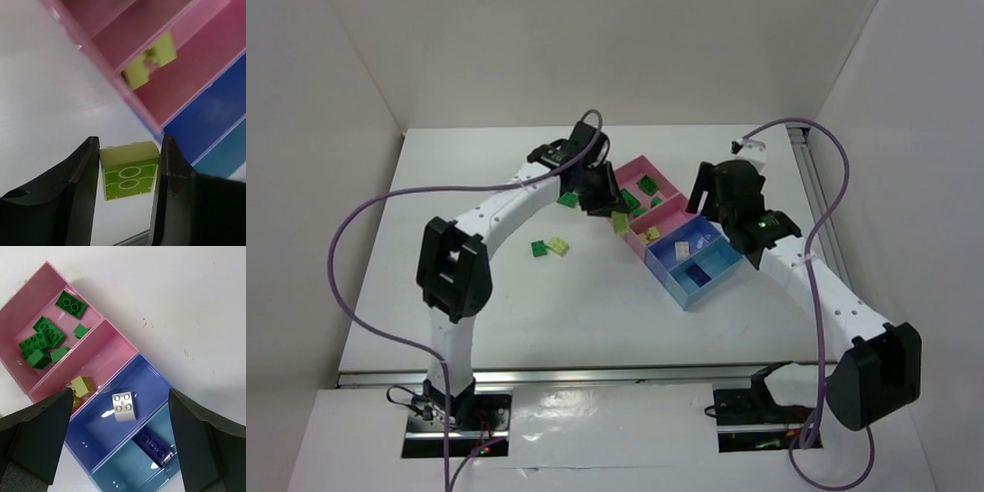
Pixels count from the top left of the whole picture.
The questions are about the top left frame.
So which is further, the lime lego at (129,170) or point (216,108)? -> point (216,108)
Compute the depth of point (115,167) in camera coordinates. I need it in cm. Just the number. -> 12.7
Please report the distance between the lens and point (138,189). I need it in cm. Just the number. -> 14.6
